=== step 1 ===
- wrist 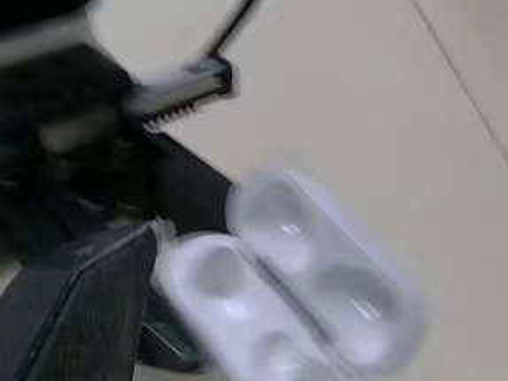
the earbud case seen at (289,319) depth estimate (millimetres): 152
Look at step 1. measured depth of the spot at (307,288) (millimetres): 157
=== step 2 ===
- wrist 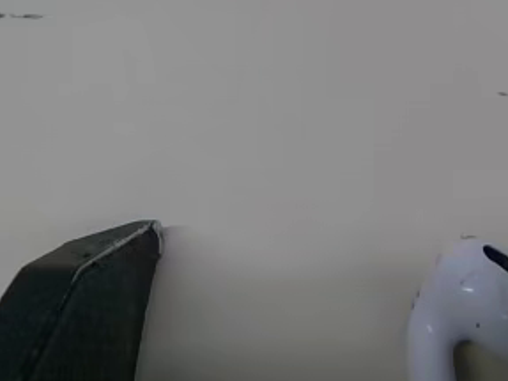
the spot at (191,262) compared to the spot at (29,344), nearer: spot at (29,344)
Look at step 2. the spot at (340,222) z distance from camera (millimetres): 104
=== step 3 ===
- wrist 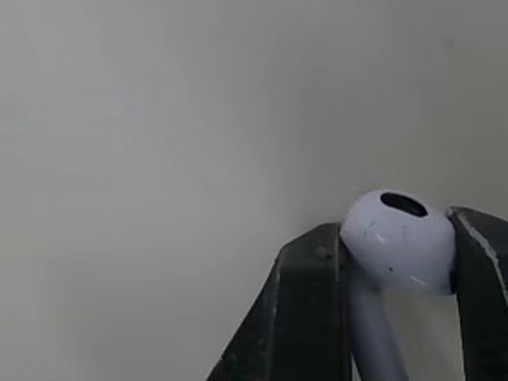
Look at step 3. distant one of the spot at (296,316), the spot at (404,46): spot at (404,46)
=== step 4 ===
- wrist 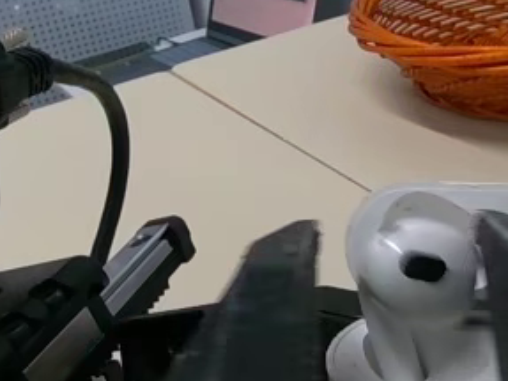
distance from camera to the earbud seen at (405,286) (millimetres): 98
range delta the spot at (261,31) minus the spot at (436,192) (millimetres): 943
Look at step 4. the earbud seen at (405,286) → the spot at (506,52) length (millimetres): 371
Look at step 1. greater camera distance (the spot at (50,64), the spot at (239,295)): spot at (50,64)
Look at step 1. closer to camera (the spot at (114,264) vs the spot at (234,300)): spot at (114,264)
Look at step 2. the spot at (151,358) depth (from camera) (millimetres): 98
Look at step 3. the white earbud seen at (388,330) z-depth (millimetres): 93
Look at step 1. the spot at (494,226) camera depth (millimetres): 357
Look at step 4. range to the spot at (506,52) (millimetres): 425
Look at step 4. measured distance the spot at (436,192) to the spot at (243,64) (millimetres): 592
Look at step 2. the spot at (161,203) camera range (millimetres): 111
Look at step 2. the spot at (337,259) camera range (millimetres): 101
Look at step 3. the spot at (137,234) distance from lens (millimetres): 108
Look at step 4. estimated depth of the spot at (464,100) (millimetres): 485
